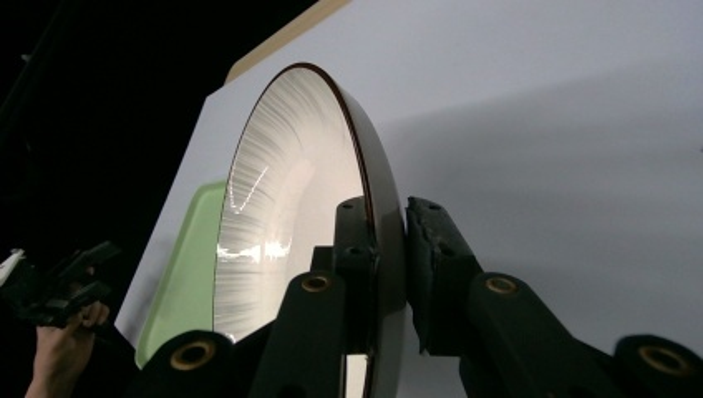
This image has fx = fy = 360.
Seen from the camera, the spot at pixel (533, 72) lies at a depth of 21 centimeters.
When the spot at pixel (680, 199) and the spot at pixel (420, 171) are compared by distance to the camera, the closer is the spot at pixel (680, 199).
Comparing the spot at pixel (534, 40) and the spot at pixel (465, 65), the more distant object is the spot at pixel (465, 65).
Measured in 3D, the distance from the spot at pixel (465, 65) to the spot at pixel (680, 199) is 15 centimeters.
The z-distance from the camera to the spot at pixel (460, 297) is 7 centimeters.
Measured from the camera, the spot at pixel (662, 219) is 15 centimeters away.
